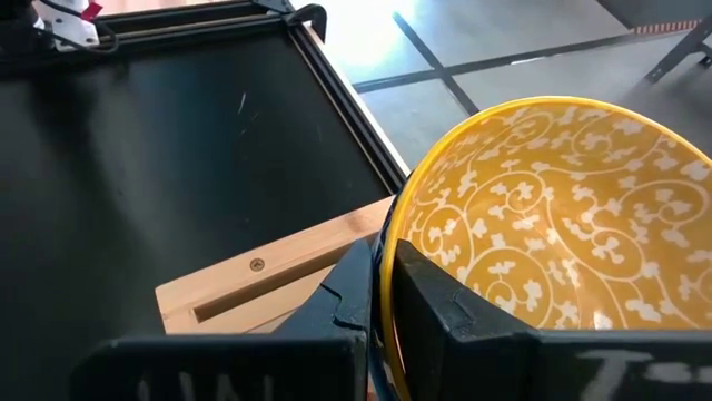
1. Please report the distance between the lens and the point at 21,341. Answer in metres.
0.320 metres, roughly.
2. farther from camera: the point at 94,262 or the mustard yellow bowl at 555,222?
It's the point at 94,262.
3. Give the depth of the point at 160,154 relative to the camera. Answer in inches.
I'd say 17.7 inches.
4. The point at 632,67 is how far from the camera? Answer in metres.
The point at 632,67 sits about 2.381 metres away.
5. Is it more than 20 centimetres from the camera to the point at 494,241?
No.
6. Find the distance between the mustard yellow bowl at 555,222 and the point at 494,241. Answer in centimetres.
Just about 2.9 centimetres.
